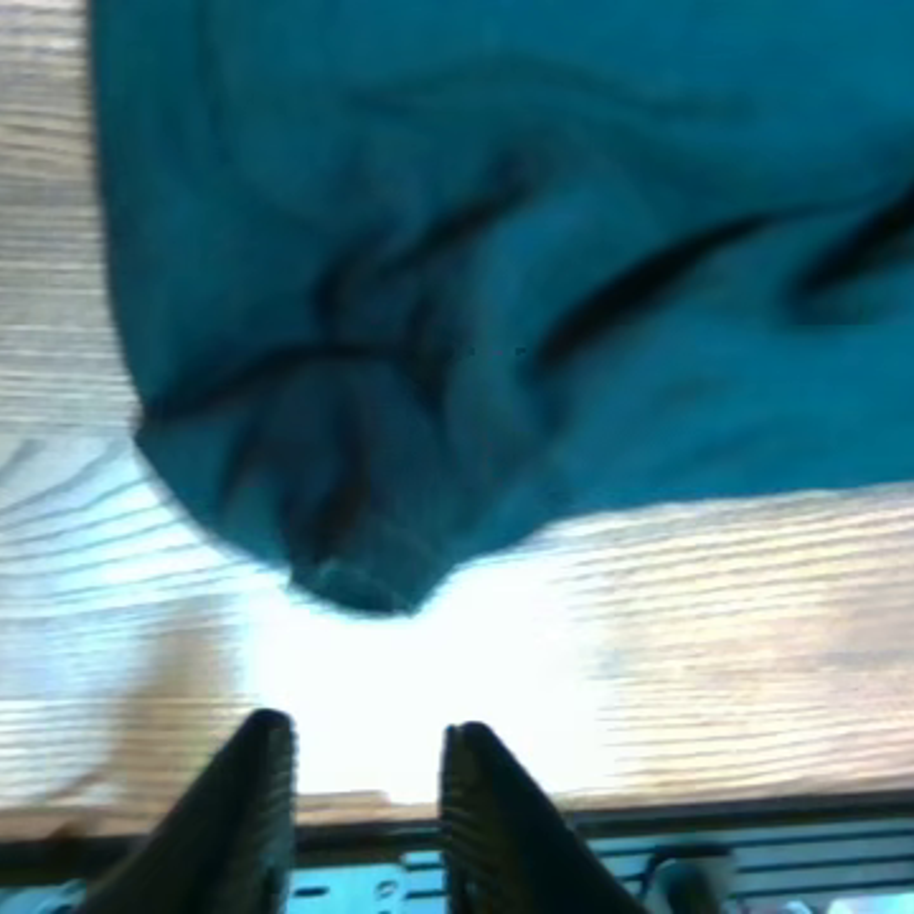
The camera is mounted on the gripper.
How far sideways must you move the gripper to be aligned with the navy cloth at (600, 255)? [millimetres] right 79 mm
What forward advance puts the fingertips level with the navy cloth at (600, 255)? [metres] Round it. roughly 0.22 m
